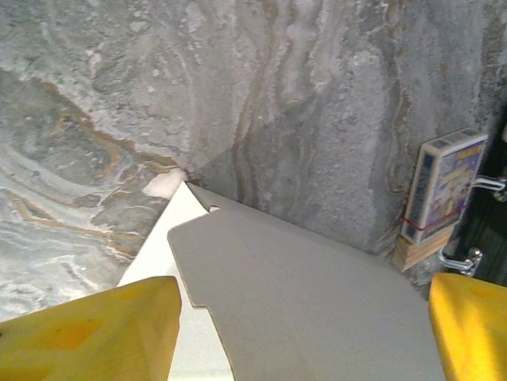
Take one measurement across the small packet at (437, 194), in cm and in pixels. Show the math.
Real size ≈ 9.4 cm
Opposite edges: (422, 241), (459, 130)
Apparent size = √((459 − 422)² + (241 − 130)²) = 117 px
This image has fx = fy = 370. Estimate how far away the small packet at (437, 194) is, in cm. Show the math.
Depth = focal length × real size / apparent size = 370 × 9.4 / 117 = 29.7 cm
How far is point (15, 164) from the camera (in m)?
0.13
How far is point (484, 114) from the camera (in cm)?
30.7
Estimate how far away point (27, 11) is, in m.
0.11
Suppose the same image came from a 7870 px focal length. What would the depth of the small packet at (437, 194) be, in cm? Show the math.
Depth = focal length × real size / apparent size = 7870 × 9.4 / 117 = 632.3 cm
